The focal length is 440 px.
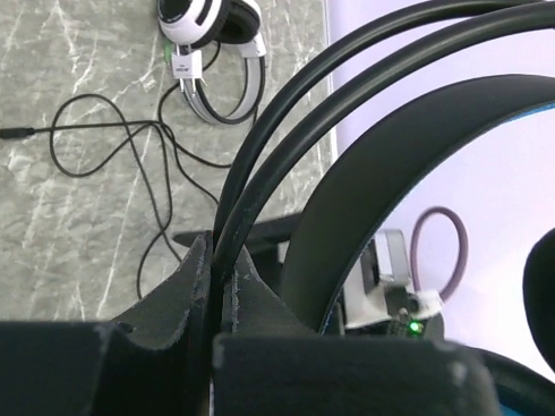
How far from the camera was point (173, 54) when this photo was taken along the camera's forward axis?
0.555 meters

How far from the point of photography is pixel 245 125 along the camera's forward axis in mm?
694

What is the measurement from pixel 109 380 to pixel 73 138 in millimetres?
502

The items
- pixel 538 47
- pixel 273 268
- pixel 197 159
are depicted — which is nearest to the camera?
pixel 273 268

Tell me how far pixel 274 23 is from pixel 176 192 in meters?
0.357

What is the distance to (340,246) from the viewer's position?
135 millimetres

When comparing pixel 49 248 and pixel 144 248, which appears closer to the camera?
pixel 49 248

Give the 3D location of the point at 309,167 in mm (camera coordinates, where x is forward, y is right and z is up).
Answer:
(824, 58, 76)

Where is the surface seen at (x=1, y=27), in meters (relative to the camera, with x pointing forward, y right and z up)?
(0.422, -0.281, 0.184)

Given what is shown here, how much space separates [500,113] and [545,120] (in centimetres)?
68.1

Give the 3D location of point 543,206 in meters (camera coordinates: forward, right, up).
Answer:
(0.723, 0.415, 0.002)

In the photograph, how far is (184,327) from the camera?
7.6 centimetres

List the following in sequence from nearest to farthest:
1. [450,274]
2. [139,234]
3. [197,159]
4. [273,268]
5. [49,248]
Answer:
[273,268]
[49,248]
[139,234]
[197,159]
[450,274]

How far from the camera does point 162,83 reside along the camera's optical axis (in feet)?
1.880

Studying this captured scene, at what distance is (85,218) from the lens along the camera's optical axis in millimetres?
494

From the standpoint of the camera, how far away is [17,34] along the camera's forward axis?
434 mm

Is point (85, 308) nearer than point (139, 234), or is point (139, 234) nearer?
point (85, 308)

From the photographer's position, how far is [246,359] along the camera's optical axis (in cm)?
3.2

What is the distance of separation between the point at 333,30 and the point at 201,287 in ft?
2.934

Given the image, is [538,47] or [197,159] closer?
[197,159]

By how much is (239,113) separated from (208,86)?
0.224 ft

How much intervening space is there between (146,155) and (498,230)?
586 mm

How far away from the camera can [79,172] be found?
488 mm
